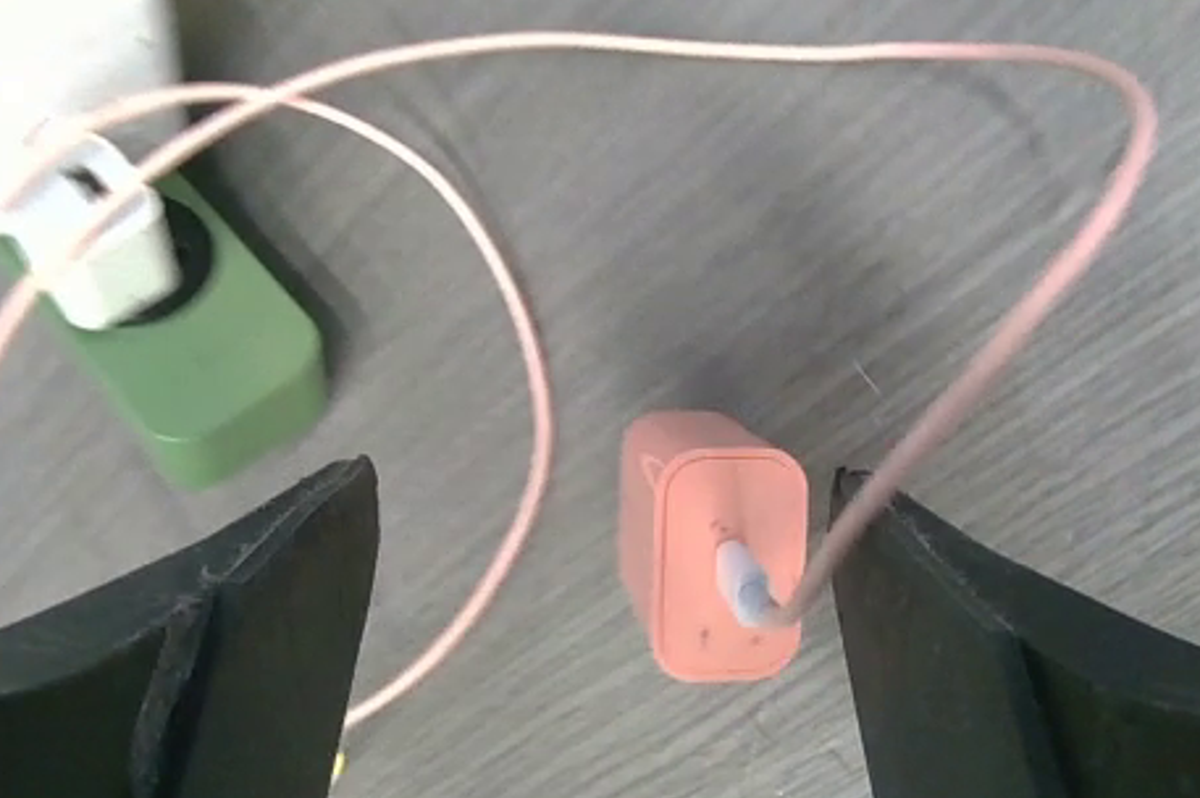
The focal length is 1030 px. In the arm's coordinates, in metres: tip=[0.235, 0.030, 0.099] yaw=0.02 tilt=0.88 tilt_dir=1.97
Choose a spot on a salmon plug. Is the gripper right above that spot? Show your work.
Salmon plug: pixel (710, 586)
Where the gripper would land: (675, 464)
Error right in the image ≈ 0.006 m
Error up in the image ≈ -0.022 m
Image right, in the arm's axes = (cos(yaw), sin(yaw)) = (cos(0.02), sin(0.02)) = (1.000, 0.020)
Image up, in the arm's axes = (-sin(yaw), cos(yaw)) = (-0.020, 1.000)
Move = error right * image right + error up * image up = 0.006 * (1.000, 0.020) + (-0.022) * (-0.020, 1.000) = (0.006, -0.022) m
New position = tip + move = (0.235, 0.030) + (0.006, -0.022) = (0.241, 0.008) m
Length of the move = sqrt(0.006^2 + (-0.022)^2) = 0.023 m
Lined up (within 0.02 m)? 0.023 >= 0.02, so no
